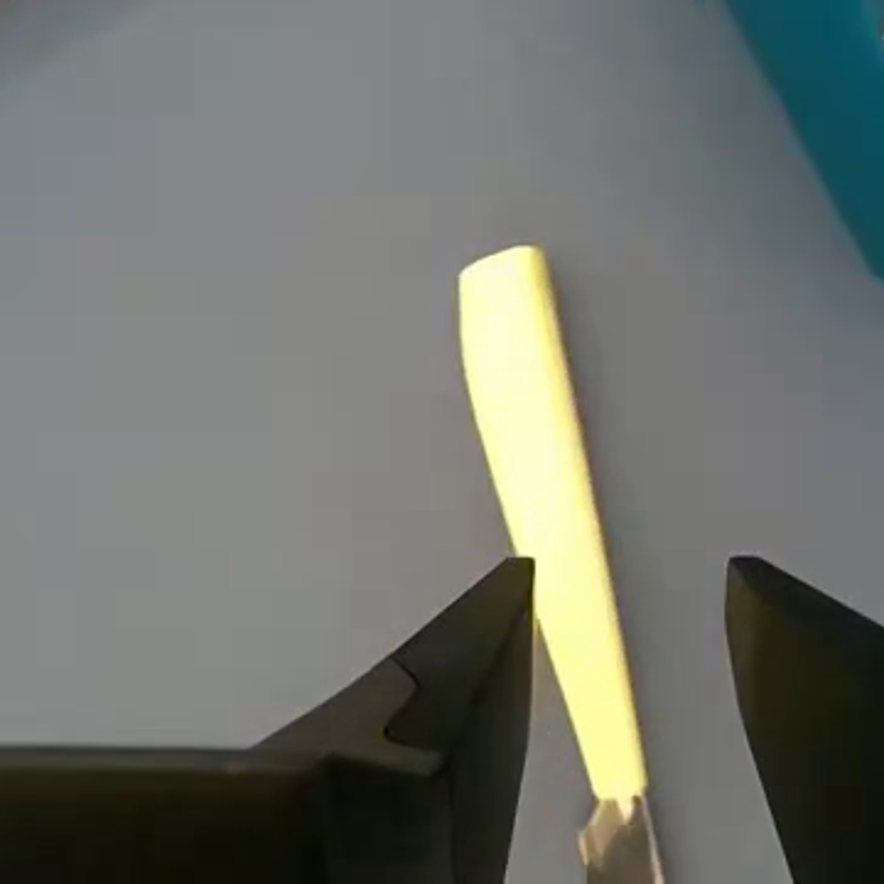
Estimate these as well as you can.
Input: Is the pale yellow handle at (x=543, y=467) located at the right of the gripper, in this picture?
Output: No
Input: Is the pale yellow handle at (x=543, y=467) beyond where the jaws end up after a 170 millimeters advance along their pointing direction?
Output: No
